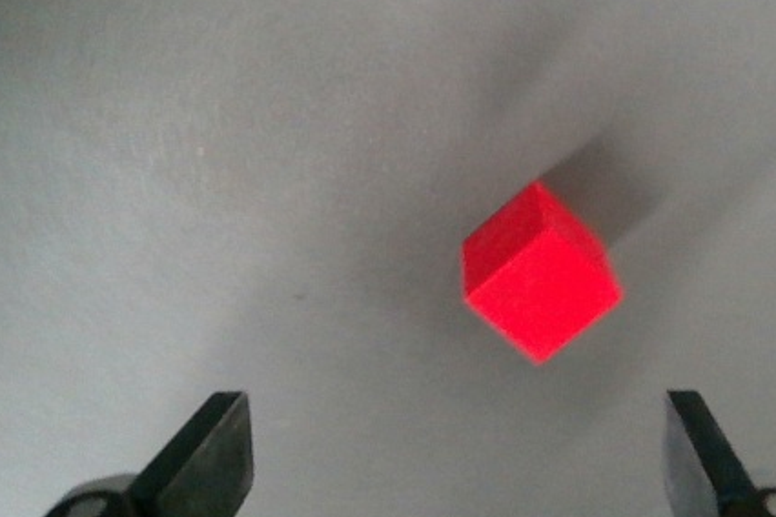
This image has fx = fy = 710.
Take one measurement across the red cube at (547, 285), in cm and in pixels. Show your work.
True size ≈ 5.0 cm
Opposite edges: (484, 222), (587, 325)
Size in pixels = √((587 - 484)² + (325 - 222)²) = 146 px
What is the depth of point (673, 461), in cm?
14.0
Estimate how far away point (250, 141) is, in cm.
23.0
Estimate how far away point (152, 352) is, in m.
0.260
